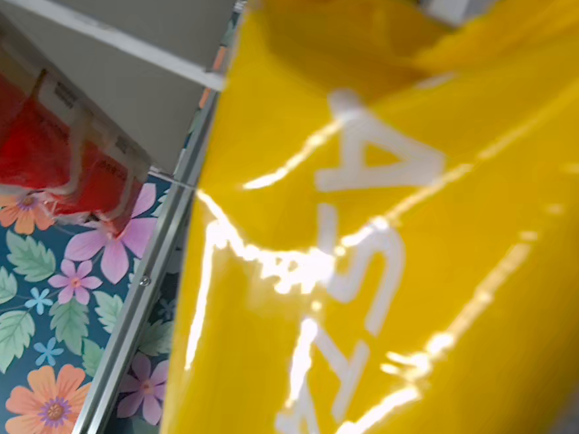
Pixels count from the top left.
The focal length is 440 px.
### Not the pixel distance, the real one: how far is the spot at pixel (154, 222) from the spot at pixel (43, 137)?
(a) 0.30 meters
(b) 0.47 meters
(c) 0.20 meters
(b) 0.47 meters

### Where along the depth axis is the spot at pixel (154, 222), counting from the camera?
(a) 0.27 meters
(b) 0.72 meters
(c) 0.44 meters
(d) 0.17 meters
(b) 0.72 meters

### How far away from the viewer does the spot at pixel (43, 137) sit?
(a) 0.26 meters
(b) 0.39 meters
(a) 0.26 meters

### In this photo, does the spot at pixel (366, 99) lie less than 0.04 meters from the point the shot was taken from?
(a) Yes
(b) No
(b) No

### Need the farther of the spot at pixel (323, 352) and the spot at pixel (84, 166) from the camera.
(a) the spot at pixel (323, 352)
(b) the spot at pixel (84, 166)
(b) the spot at pixel (84, 166)

